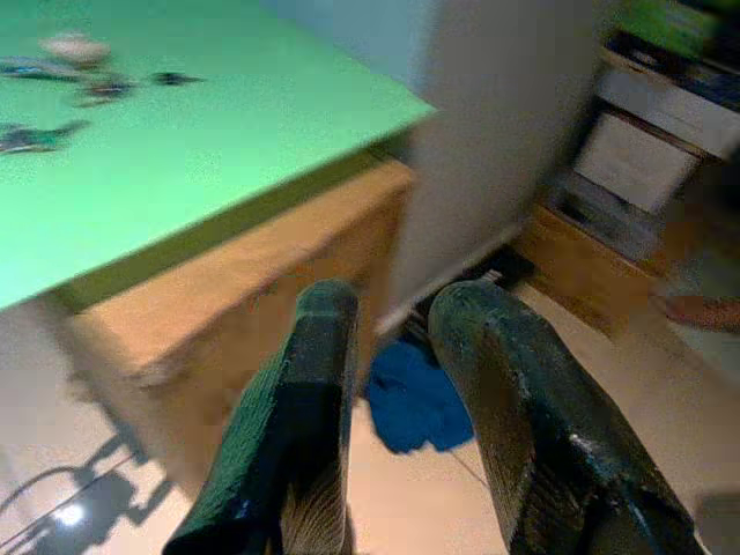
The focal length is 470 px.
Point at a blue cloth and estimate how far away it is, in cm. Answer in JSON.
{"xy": [416, 399], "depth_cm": 82.7}
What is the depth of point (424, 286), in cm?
87.5
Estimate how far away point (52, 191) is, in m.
0.324
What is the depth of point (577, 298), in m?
0.954
